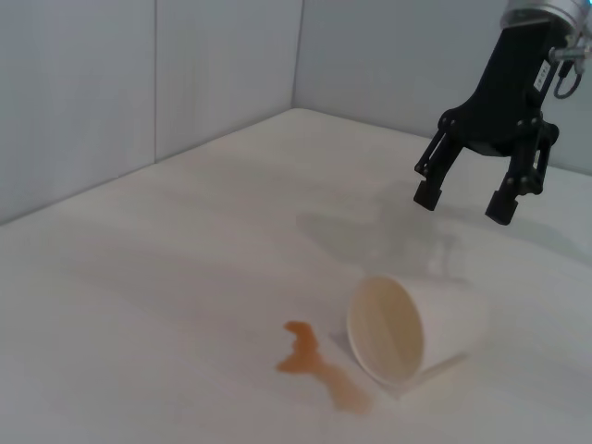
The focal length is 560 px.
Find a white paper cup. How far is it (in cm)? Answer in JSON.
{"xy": [410, 326], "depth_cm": 36.9}
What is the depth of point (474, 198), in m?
0.700
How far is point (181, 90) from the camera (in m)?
0.671
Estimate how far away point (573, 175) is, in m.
0.825
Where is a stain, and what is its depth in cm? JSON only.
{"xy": [305, 361], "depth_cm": 39.2}
